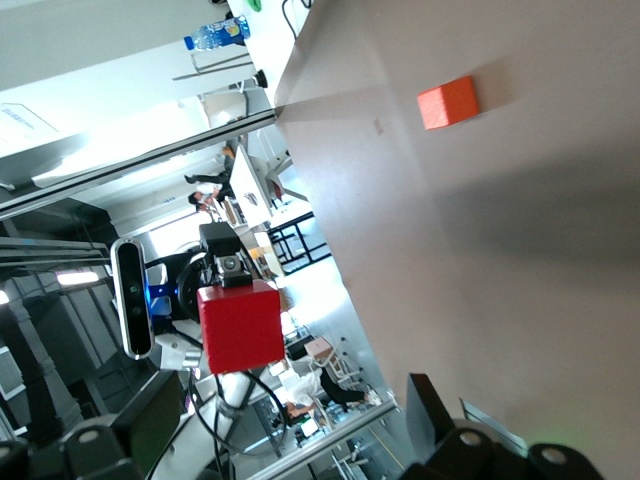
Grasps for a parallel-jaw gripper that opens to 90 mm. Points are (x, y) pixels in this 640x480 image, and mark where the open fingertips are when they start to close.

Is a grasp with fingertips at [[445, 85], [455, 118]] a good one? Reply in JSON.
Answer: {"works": false, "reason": "too_narrow"}

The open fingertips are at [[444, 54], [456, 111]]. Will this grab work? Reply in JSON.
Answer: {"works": false, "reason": "finger_hits_object"}

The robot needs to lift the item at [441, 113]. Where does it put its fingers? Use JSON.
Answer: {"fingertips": [[443, 74], [457, 129]]}

